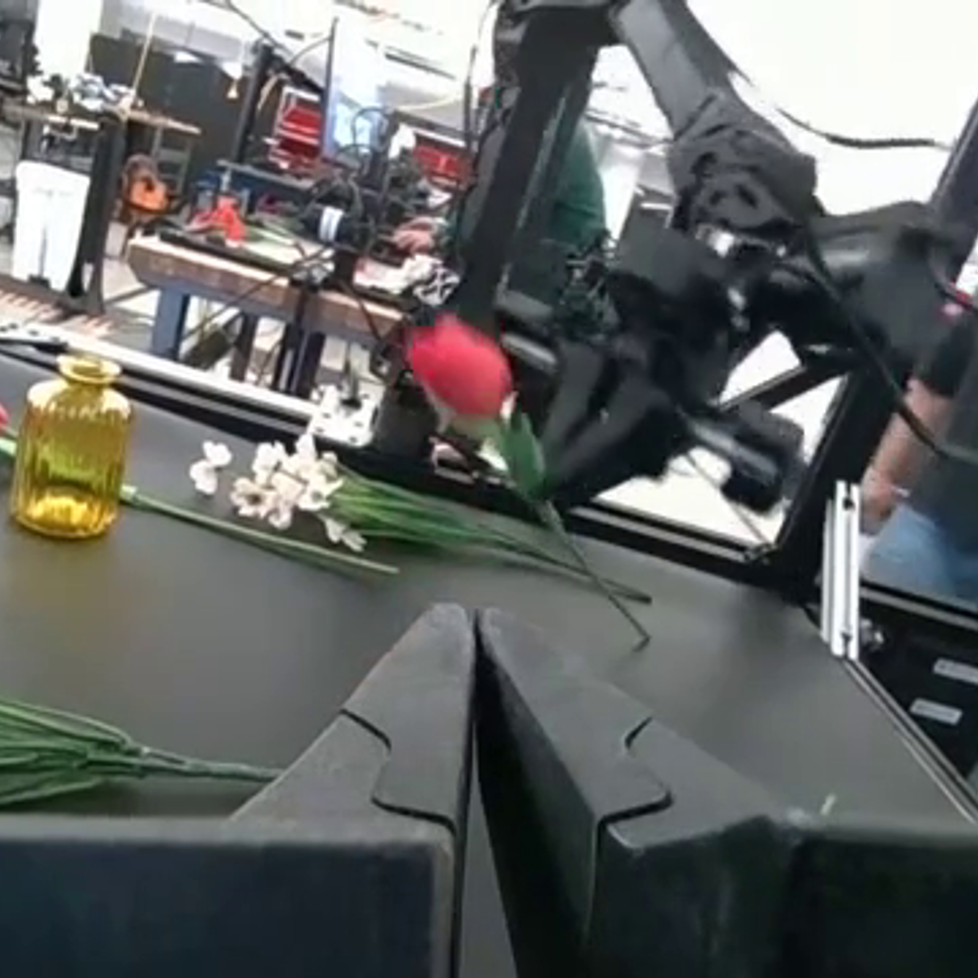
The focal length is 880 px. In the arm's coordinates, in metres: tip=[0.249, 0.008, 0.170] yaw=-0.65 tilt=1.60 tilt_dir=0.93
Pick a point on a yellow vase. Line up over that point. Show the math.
Yellow vase: at (74, 438)
Going straight down, the gripper lands: below the image
Gap right in the image ≈ -0.167 m
Gap up in the image ≈ 0.378 m
Image right, in the arm's axes = (cos(yaw), sin(yaw)) = (cos(-0.65), sin(-0.65)) = (0.796, -0.605)
Image up, in the arm's axes = (-sin(yaw), cos(yaw)) = (0.605, 0.796)
Move = gap right · image right + gap up · image up = -0.167 · (0.796, -0.605) + 0.378 · (0.605, 0.796) = (0.096, 0.402) m
Goal = tip + move = (0.249, 0.008) + (0.096, 0.402) = (0.345, 0.410) m
Length of the move = √(0.096² + 0.402²) = 0.413 m
Lined up before the move (within 0.02 m)? 0.413 ≥ 0.02, so no
